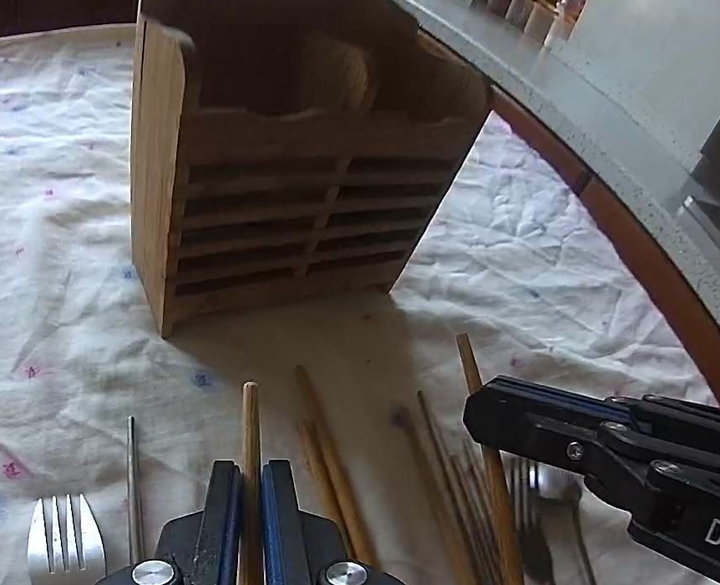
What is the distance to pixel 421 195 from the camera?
0.827 feet

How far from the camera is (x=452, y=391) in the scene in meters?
0.270

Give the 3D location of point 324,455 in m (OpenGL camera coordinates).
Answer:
(-0.014, -0.070, -0.215)

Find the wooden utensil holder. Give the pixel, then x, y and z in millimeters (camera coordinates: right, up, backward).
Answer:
[296,165], at (-23, 49, -194)

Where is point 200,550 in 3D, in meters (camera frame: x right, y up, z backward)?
(-0.027, -0.046, -0.081)

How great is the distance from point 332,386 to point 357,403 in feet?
0.046

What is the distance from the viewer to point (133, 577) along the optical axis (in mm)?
69

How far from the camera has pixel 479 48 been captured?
0.664m

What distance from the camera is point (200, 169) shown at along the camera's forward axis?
17.1 cm

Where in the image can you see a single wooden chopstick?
(250, 433)

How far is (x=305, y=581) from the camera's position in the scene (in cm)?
7.6

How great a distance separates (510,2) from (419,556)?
1123mm

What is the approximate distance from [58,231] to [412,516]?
0.760 ft

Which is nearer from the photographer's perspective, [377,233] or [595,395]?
[377,233]

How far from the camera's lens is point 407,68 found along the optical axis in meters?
0.249

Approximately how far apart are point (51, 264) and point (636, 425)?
0.265m

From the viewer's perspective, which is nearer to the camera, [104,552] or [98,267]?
[104,552]

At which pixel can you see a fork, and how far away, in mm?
(63, 546), 142 mm

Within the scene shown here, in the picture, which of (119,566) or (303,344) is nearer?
(119,566)

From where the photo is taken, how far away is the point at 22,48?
1.149 ft
